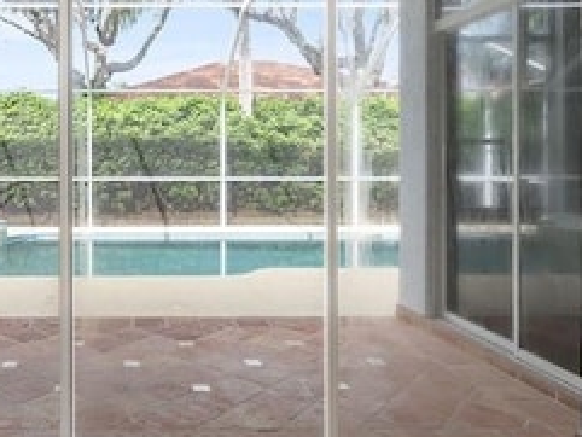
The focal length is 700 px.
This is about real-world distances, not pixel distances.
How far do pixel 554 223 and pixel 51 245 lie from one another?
241 centimetres

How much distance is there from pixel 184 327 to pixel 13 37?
1615 mm

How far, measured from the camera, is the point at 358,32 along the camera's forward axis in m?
3.23

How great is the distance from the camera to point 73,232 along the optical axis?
2.94m

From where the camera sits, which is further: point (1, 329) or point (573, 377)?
point (573, 377)

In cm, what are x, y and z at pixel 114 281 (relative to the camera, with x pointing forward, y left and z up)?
(314, 81, -29)

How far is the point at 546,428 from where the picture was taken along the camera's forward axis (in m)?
3.53

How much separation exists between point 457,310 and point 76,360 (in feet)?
6.19

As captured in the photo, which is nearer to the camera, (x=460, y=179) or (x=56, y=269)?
(x=56, y=269)

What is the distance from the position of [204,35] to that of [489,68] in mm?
1508

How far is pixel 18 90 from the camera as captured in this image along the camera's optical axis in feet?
9.41

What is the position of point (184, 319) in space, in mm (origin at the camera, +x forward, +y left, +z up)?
(3490, 538, -498)

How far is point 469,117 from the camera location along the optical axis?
3780mm

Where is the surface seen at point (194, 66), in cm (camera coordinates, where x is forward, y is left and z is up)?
(319, 45, 70)

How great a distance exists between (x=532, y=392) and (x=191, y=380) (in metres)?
1.58

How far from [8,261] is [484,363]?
7.67 feet

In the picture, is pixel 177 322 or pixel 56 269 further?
pixel 177 322

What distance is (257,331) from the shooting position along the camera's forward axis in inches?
138

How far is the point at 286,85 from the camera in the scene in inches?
126

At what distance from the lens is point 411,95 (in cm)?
342

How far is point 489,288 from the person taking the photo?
3.92 metres
